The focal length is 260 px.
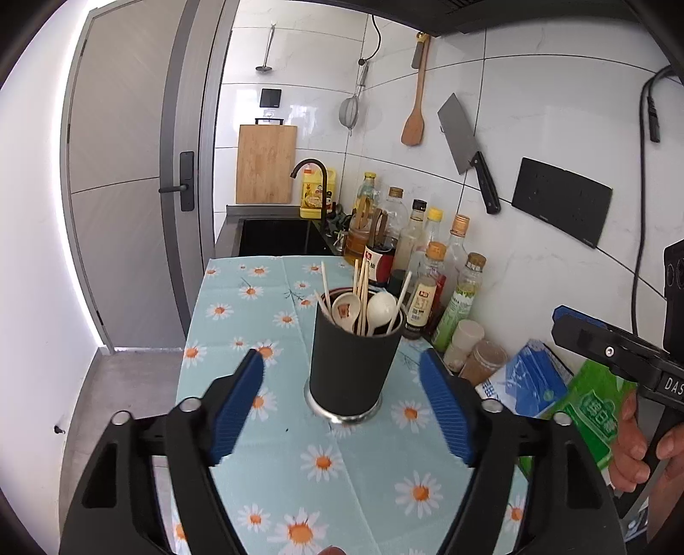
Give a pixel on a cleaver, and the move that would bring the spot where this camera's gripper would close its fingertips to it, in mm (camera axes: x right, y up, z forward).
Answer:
[468, 150], offset (250, 306, 304)

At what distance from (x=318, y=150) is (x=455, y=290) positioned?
0.946 m

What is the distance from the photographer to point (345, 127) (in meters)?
1.063

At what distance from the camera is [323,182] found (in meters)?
1.022

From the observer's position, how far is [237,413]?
0.079m

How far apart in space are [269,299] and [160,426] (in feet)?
1.746

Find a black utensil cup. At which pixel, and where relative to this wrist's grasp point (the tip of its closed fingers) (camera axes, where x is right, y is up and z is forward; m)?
(351, 367), offset (0.009, -0.059, 0.161)

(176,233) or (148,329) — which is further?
(148,329)

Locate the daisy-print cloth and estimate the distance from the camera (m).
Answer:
(265, 461), 0.269 m

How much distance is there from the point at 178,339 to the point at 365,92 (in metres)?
1.669

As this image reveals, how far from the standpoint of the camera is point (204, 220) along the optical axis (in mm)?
1103

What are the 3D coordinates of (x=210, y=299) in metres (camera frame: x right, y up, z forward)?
(-0.302, -0.032, 0.545)

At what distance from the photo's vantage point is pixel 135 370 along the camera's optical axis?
3.937 ft

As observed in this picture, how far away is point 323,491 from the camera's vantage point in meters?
0.246

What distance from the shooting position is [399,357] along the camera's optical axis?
1.561ft

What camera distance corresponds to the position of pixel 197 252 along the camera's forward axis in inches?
46.18

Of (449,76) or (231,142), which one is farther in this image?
(231,142)

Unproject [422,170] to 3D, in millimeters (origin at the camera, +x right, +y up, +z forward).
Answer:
(202, 297, 611)

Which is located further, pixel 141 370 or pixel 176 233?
pixel 141 370

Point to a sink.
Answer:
(278, 237)

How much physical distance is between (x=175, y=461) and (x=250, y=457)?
29.3 cm
